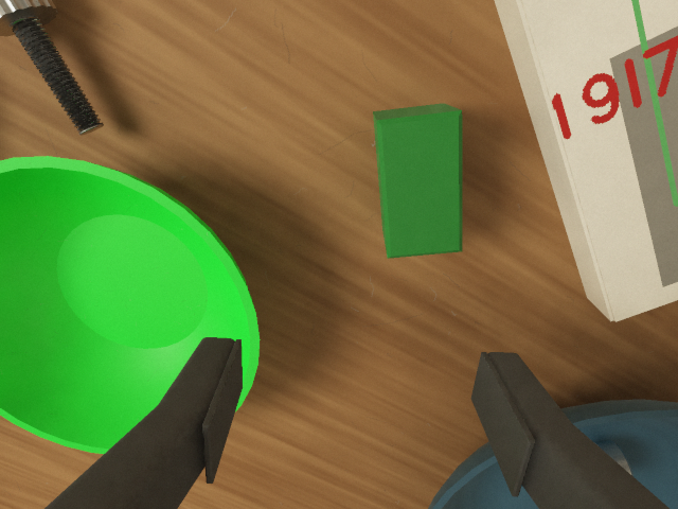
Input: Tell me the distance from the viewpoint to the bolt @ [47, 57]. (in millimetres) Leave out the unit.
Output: 122
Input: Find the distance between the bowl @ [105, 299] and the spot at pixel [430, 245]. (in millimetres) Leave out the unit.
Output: 124
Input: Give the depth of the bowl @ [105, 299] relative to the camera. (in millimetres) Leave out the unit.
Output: 163
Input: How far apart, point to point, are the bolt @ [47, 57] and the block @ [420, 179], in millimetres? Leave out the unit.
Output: 112
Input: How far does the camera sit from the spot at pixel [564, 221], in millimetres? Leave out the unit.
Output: 147
